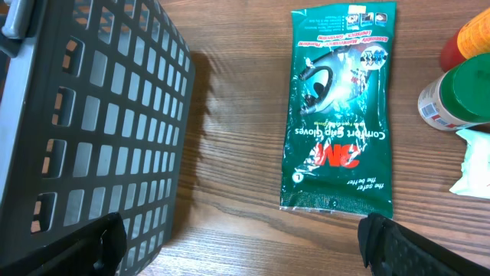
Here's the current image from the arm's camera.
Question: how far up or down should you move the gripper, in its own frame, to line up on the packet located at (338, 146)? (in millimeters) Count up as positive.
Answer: -83

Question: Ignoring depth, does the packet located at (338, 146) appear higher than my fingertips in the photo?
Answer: yep

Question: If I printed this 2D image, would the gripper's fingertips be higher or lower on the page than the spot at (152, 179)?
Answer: lower

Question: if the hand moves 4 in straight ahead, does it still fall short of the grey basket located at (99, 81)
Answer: yep

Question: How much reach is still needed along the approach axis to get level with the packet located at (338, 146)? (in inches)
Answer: 9

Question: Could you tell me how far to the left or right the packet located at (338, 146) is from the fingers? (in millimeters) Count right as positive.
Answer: 124

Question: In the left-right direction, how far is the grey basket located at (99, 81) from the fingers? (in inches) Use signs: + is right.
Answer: -5

